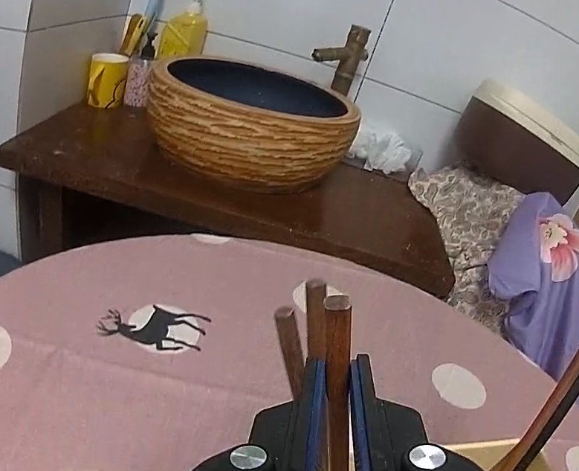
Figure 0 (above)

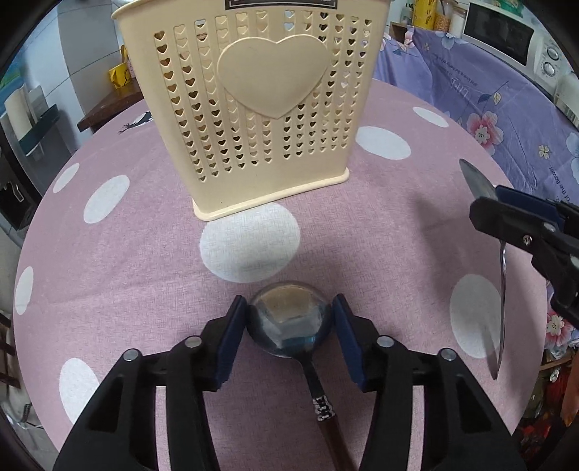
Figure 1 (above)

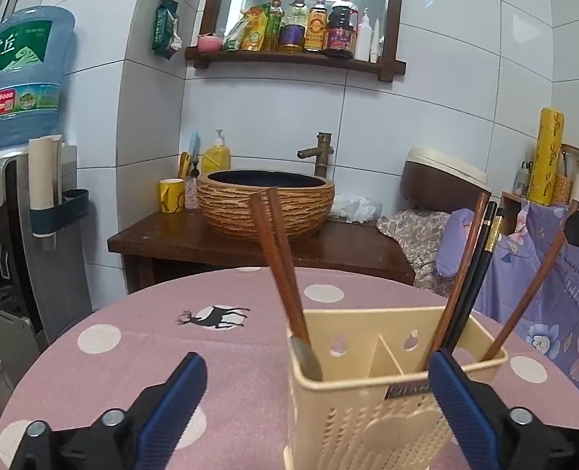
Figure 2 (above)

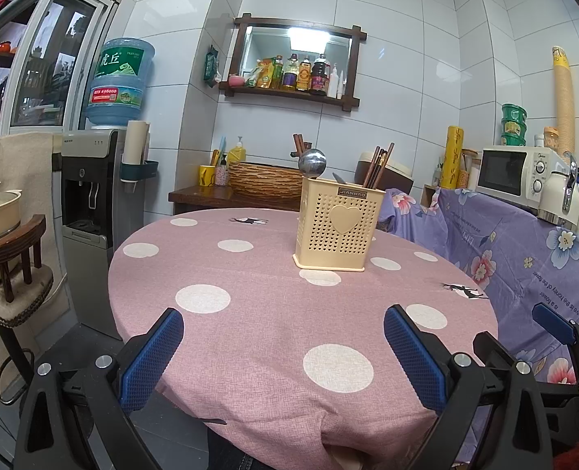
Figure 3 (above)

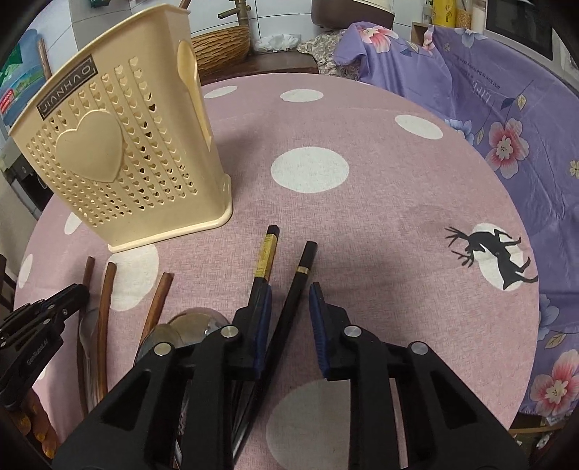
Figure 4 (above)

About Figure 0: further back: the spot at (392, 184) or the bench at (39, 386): The spot at (392, 184).
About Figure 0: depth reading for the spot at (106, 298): 44 cm.
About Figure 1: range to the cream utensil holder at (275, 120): 11 cm.
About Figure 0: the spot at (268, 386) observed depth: 40 cm.
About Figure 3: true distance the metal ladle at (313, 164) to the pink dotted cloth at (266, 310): 24 cm.
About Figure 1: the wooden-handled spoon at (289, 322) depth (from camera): 11 cm.
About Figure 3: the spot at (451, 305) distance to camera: 36 cm.
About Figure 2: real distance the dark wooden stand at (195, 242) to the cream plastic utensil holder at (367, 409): 65 cm.
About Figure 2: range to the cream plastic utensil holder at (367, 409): 15 cm.
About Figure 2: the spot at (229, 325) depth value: 43 cm.
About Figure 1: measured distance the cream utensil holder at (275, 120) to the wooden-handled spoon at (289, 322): 11 cm.
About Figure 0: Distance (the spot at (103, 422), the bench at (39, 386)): 7 cm.
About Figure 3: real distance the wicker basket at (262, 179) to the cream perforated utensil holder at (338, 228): 60 cm.
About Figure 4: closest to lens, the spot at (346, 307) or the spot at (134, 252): The spot at (346, 307).
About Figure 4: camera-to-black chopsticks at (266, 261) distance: 14 cm.
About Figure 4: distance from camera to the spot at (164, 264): 15 cm.
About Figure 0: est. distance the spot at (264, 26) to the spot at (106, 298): 75 cm.
